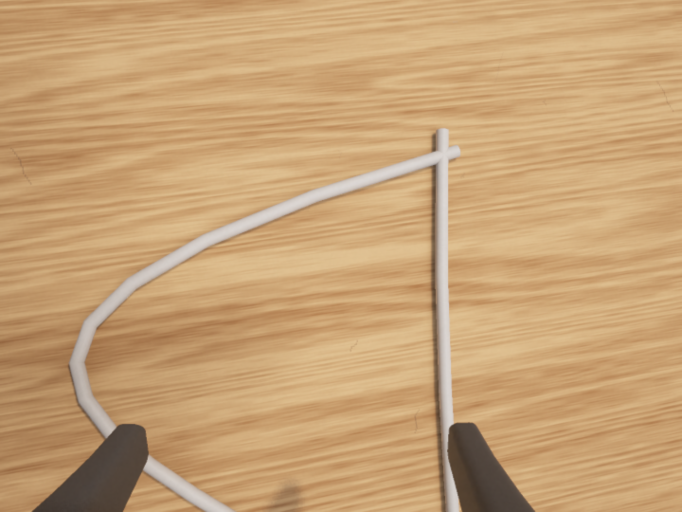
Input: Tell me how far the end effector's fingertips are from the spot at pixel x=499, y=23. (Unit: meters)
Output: Approx. 0.180 m
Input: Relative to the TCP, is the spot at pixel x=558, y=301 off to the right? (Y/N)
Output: Y
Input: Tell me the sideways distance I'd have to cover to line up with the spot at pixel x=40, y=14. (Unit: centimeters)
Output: Left 9.8 cm
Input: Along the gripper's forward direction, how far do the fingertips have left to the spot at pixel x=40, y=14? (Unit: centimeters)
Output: Approx. 10.8 cm
